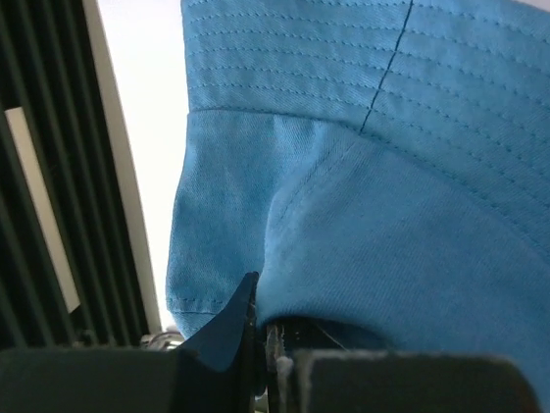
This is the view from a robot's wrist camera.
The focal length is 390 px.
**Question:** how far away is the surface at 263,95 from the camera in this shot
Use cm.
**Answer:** 15.9cm

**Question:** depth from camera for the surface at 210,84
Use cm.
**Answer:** 16.2cm

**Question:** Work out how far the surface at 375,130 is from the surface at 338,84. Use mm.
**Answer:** 23mm

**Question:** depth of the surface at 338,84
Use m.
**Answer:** 0.152m

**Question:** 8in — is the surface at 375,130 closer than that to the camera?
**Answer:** Yes

